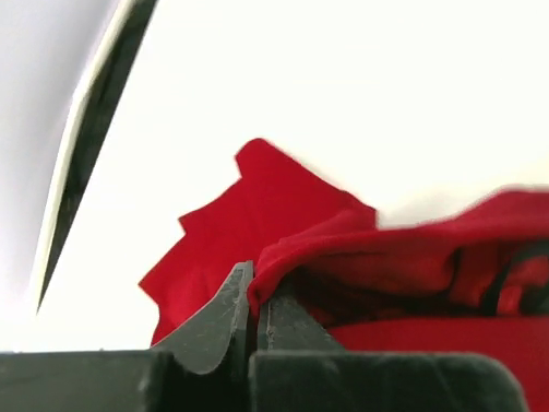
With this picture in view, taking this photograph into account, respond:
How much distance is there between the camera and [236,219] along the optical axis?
0.410 m

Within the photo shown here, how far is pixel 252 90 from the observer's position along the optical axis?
1.459 feet

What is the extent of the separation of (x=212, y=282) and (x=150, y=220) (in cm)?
11.6

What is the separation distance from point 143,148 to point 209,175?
0.098m

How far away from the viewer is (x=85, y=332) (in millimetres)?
474

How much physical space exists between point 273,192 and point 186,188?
0.108 metres

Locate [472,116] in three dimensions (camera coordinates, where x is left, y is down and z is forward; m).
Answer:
(-0.164, -0.074, 0.355)

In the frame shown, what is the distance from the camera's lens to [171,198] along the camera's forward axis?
459 millimetres

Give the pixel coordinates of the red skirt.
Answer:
(428, 274)

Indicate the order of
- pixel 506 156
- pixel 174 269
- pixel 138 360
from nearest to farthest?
pixel 138 360 → pixel 506 156 → pixel 174 269

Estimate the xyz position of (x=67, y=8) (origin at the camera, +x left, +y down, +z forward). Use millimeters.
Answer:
(228, -217, 478)

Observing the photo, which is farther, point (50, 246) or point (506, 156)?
point (50, 246)

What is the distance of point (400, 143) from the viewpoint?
0.374m

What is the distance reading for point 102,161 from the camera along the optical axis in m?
0.511

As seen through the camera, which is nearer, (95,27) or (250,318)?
(250,318)

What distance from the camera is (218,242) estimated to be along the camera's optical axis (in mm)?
412

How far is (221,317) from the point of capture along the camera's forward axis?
0.311 ft

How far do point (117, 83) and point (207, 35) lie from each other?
0.139 m
